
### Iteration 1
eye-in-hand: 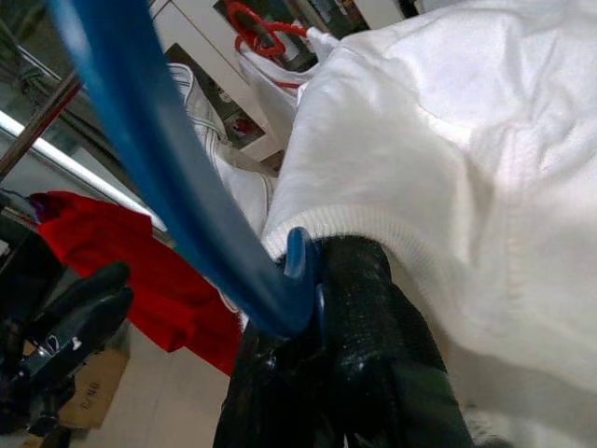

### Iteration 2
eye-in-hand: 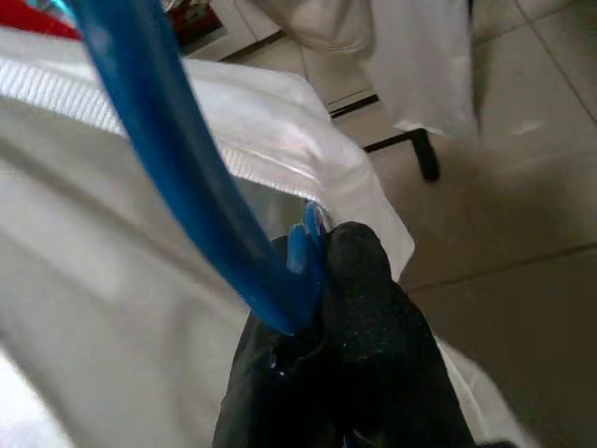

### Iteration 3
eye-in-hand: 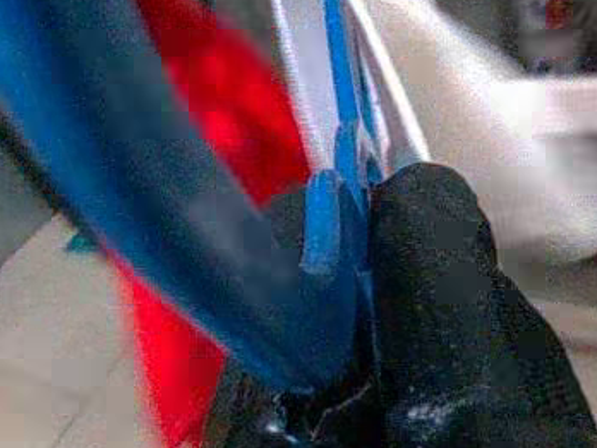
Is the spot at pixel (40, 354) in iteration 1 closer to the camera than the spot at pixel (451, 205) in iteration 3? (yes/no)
no
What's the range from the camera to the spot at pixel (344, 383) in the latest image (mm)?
64
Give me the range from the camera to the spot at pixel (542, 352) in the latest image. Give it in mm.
63
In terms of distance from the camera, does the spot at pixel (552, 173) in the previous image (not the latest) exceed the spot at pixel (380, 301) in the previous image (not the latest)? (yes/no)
yes
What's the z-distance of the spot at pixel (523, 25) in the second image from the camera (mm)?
984
